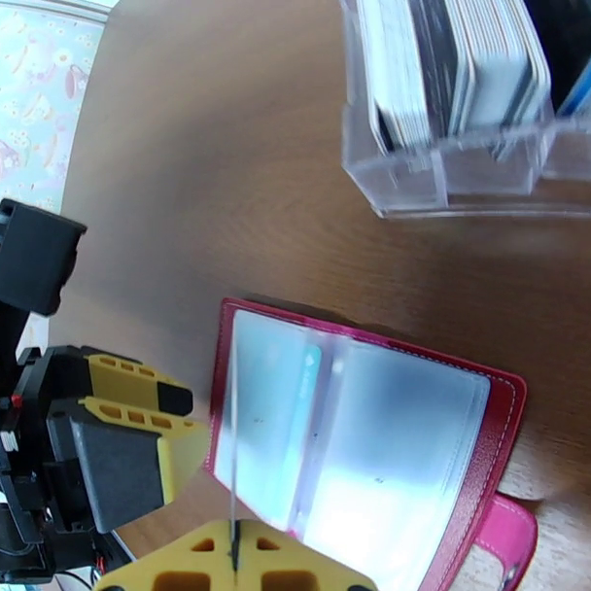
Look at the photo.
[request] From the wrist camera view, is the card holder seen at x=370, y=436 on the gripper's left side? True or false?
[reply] false
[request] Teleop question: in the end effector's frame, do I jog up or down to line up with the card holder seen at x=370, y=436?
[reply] In the end effector's frame, pointing straight at the card holder seen at x=370, y=436 requires the gripper to move down.
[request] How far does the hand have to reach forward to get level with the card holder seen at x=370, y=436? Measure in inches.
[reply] In the gripper's forward direction, the gap from the tips to the card holder seen at x=370, y=436 measures 2.2 inches.
